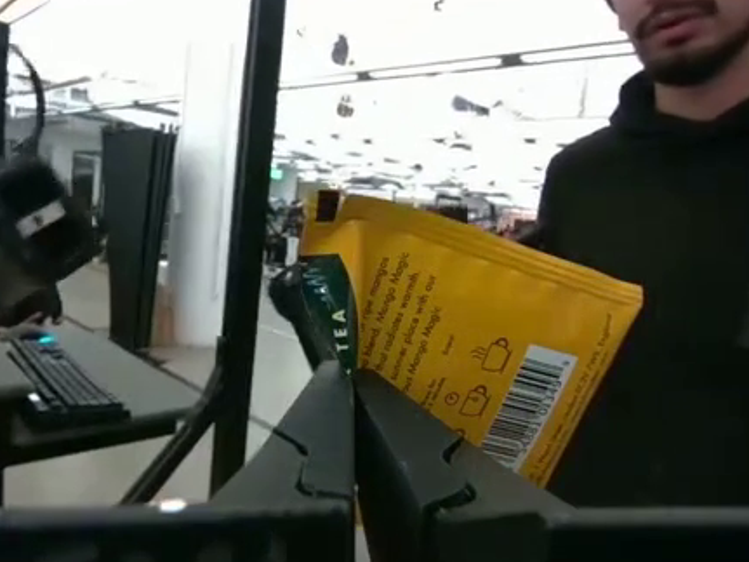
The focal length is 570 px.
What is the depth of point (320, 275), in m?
0.109
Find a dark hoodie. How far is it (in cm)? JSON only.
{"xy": [701, 207], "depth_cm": 53.2}
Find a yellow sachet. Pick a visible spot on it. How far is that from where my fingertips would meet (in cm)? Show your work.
Where the fingertips would meet: at (358, 391), depth ≈ 11.0 cm
Yellow sachet: at (496, 322), depth ≈ 11.6 cm
Ahead = object depth - fingertip depth = 11.6 - 11.0 = 0.6 cm
Right of the fingertips ≈ 2.9 cm
Down from the fingertips ≈ -1.3 cm
Straight-line distance = √(ahead² + right² + down²) = √(0.6² + 2.9² + (-1.3)²) = 3.2 cm
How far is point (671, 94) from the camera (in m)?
0.571
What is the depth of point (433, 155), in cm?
416.4
